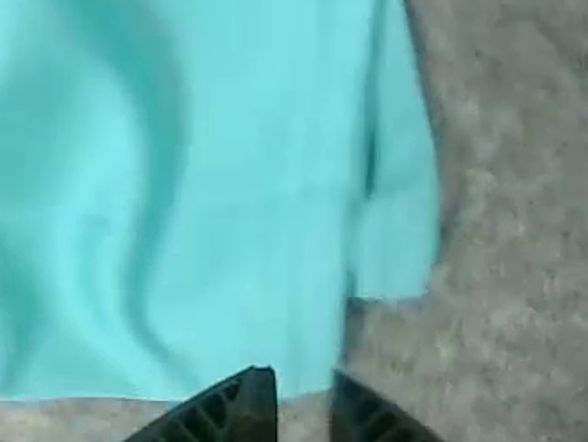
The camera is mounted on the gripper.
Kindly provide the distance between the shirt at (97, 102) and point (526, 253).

~11.8 cm.

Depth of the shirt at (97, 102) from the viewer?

~20.6 cm.

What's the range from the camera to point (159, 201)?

~20.9 cm.

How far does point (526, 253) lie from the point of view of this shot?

~21.3 cm.

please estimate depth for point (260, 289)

~21.1 cm.

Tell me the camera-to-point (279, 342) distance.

~21.1 cm.

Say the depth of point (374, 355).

~21.8 cm.

